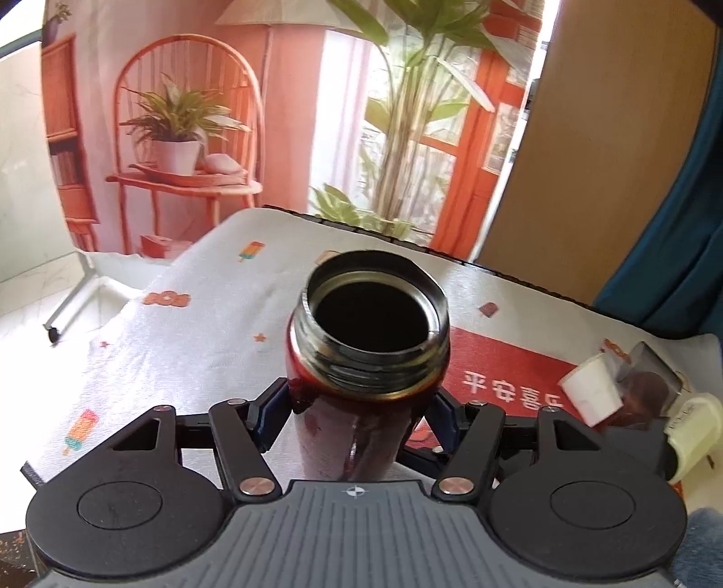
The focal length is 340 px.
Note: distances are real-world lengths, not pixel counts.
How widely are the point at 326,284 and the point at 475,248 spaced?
0.68 metres

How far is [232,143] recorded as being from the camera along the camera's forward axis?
0.62m

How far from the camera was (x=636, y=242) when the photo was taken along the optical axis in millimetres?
400

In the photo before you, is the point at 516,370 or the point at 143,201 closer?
the point at 516,370

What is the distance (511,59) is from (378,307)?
2.011 ft

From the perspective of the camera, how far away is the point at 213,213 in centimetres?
72.6

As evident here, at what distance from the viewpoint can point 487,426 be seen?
8.6 cm

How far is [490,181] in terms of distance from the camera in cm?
61.3

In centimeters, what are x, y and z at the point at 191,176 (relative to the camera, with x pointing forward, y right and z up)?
(66.5, -38.2, 29.8)

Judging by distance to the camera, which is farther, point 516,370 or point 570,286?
point 570,286

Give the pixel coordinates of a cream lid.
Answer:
[696, 425]

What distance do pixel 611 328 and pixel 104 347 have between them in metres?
0.72

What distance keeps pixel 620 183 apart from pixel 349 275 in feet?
1.95

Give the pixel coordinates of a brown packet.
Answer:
(651, 388)

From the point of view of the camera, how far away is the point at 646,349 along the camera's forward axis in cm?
32.3

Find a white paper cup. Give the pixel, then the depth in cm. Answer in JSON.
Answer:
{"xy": [592, 388], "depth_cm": 29.2}

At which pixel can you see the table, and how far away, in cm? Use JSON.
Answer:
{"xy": [180, 343], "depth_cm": 31.2}

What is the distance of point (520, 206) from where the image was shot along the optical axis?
608 mm

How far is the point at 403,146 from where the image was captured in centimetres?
59.2

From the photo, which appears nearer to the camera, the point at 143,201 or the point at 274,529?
the point at 274,529

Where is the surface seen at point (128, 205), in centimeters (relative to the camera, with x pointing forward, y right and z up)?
(72.8, -62.0, 27.5)

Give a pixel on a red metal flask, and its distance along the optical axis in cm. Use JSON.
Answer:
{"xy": [361, 407], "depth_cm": 10.1}
